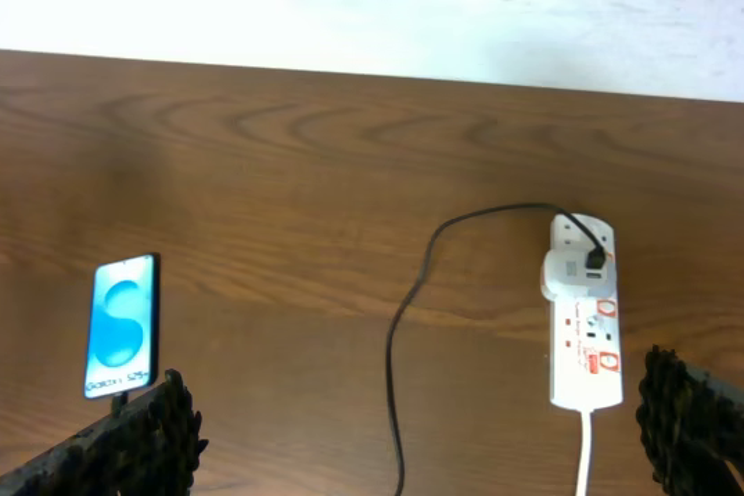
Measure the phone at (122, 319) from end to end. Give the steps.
Actual size ≈ 15.4 cm
Opposite edges: (120, 391), (125, 259)
Apparent size = sqrt((125 - 120)^2 + (391 - 259)^2) = 132 px
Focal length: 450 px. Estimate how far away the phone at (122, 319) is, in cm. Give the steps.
Distance from the camera = focal length * actual size / apparent size = 450 * 15.4 / 132 = 52.5 cm
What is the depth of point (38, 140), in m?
0.64
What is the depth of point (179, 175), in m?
0.60
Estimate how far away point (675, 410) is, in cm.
8.2
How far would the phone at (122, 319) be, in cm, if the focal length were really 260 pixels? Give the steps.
Distance from the camera = focal length * actual size / apparent size = 260 * 15.4 / 132 = 30.3 cm
